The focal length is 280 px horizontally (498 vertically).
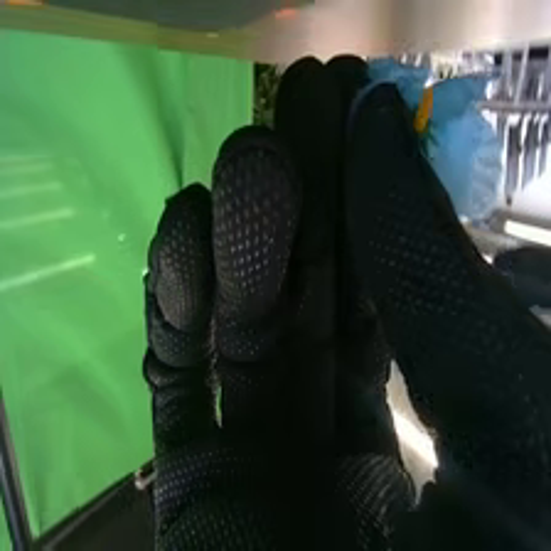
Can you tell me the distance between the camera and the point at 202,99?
1.228m

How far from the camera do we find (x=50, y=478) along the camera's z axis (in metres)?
1.057

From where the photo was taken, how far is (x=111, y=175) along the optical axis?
1.062m

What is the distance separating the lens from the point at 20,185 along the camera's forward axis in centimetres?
90.4

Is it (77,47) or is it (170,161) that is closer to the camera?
(77,47)

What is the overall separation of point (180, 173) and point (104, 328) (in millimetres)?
475

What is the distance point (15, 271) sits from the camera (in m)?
0.925

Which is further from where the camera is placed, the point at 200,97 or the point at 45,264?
the point at 200,97

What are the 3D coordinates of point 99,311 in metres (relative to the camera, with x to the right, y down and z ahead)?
(-0.713, 0.084, 1.101)

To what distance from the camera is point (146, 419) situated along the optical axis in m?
1.269

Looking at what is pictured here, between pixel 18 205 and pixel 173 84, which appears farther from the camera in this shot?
pixel 173 84

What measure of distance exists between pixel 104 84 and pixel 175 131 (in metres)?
0.268

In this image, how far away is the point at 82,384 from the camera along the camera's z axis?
1.094 metres

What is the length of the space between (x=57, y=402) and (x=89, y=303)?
0.771 feet

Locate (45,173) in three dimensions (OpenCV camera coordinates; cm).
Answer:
(-79.3, -19.2, 93.8)

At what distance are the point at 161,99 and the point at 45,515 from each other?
39.87 inches

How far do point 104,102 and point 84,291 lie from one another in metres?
0.411

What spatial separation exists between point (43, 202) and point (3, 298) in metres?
0.213

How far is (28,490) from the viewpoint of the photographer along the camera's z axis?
39.93 inches

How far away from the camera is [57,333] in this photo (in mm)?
1022

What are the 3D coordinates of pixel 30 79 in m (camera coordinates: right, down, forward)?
(-0.796, -0.351, 0.887)
